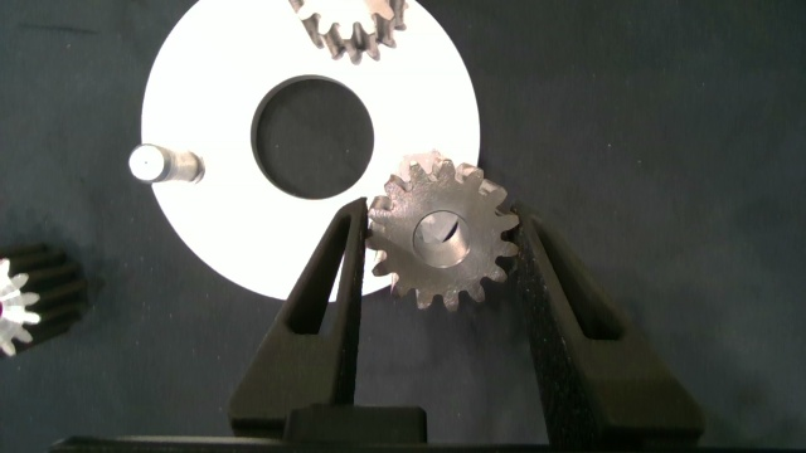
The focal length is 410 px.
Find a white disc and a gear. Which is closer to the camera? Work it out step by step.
White disc: at (239, 49), depth ≈ 16.0 cm
Gear: at (437, 227), depth ≈ 12.6 cm
Depths: 12.6 < 16.0
Closer: gear
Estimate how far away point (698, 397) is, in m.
0.20
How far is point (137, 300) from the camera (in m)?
0.18
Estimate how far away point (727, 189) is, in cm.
18.4
